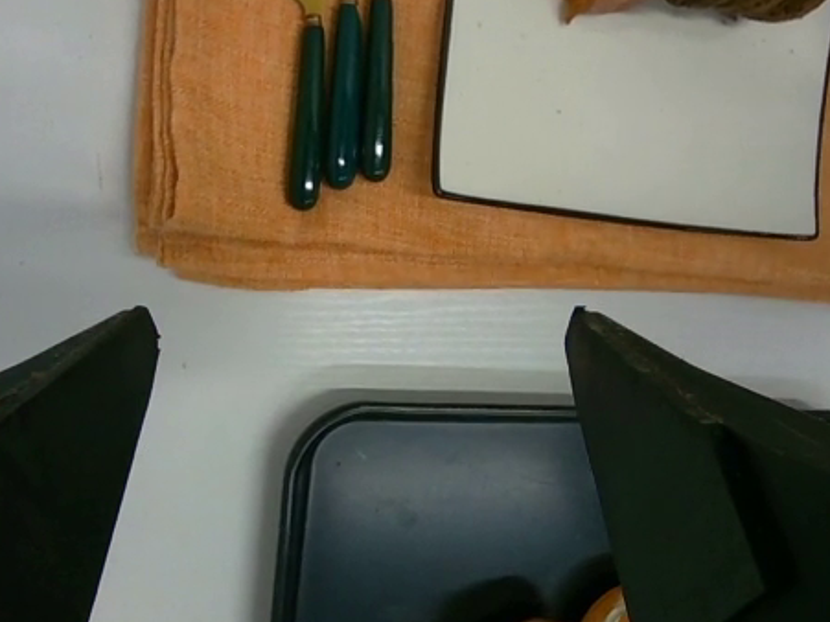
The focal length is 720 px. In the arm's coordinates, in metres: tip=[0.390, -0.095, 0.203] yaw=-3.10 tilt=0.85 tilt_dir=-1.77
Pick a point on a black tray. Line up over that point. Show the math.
Black tray: pixel (444, 523)
Going straight down, the gripper lands at: (269, 257)
Error right in the picture ≈ 0.091 m
Error up in the picture ≈ -0.143 m
Picture right, in the arm's axes = (cos(yaw), sin(yaw)) = (cos(-3.10), sin(-3.10)) = (-0.999, -0.042)
Picture up, in the arm's axes = (-sin(yaw), cos(yaw)) = (0.042, -0.999)
Move = error right × picture right + error up × picture up = 0.091 × (-0.999, -0.042) + (-0.143) × (0.042, -0.999) = (-0.097, 0.139) m
Goal = tip + move = (0.390, -0.095) + (-0.097, 0.139) = (0.293, 0.044) m
Length of the move = √((-0.097)² + 0.139²) = 0.169 m
Lined up before the move (within 0.02 m)? 0.169 ≥ 0.02, so no
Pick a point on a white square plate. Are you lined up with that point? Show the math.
White square plate: pixel (652, 113)
Going straight down, the gripper lands at: (269, 257)
Error right in the picture ≈ 0.191 m
Error up in the picture ≈ 0.068 m
Picture right, in the arm's axes = (cos(yaw), sin(yaw)) = (cos(-3.10), sin(-3.10)) = (-0.999, -0.042)
Picture up, in the arm's axes = (-sin(yaw), cos(yaw)) = (0.042, -0.999)
Move = error right × picture right + error up × picture up = 0.191 × (-0.999, -0.042) + 0.068 × (0.042, -0.999) = (-0.188, -0.076) m
Goal = tip + move = (0.390, -0.095) + (-0.188, -0.076) = (0.202, -0.171) m
Length of the move = √((-0.188)² + (-0.076)²) = 0.203 m
Lined up (within 0.02 m)? 0.203 ≥ 0.02, so no
